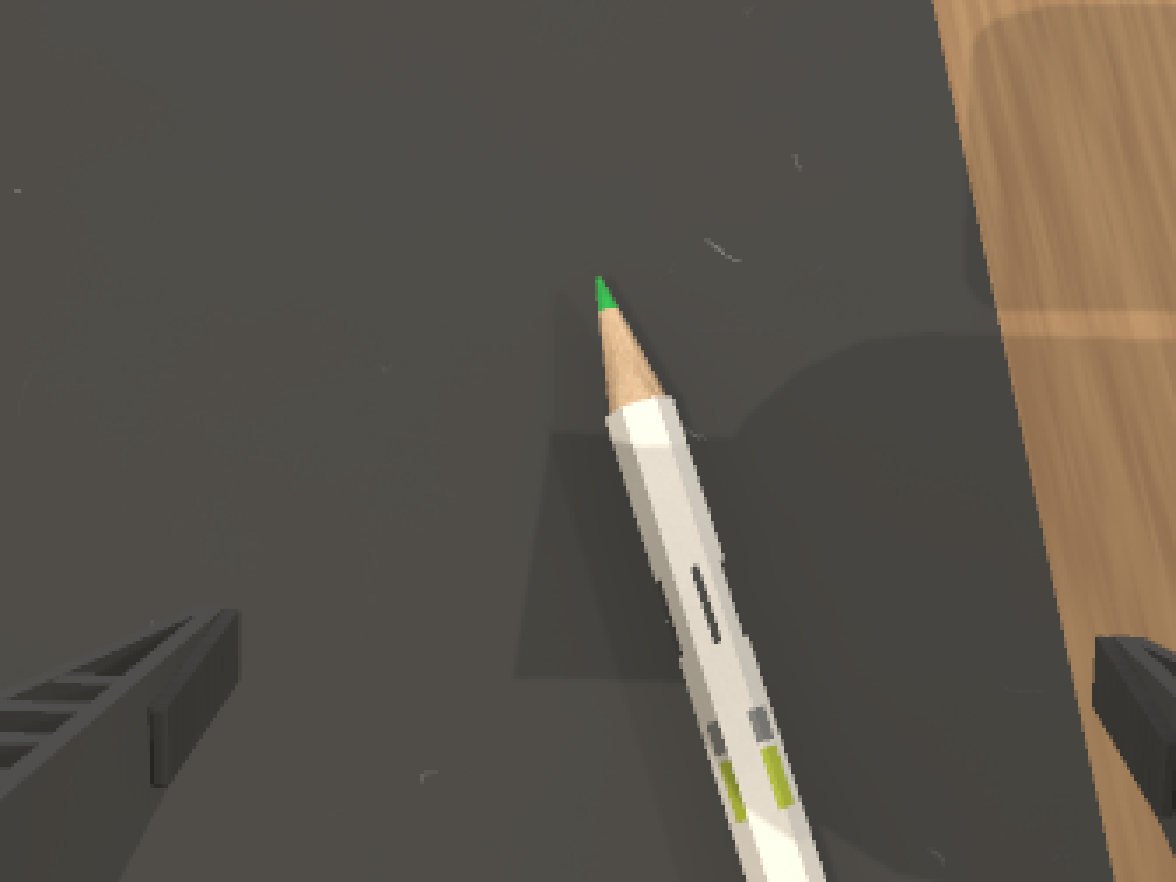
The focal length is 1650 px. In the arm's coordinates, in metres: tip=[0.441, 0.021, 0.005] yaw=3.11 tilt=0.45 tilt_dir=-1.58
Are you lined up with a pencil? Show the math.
Pencil: at (726, 691)
Where the gripper would land: (673, 699)
Gap right in the picture ≈ 0.008 m
Gap up in the picture ≈ 0.001 m
Picture right, in the arm's axes = (cos(yaw), sin(yaw)) = (cos(3.11), sin(3.11)) = (-1.000, 0.032)
Picture up, in the arm's axes = (-sin(yaw), cos(yaw)) = (-0.032, -1.000)
Move = gap right · picture right + gap up · picture up = 0.008 · (-1.000, 0.032) + 0.001 · (-0.032, -1.000) = (-0.008, -0.001) m
Target = tip + move = (0.441, 0.021) + (-0.008, -0.001) = (0.433, 0.020) m
Length of the move = √((-0.008)² + (-0.001)²) = 0.008 m
Lined up (within 0.02 m)? 0.008 < 0.02, so yes
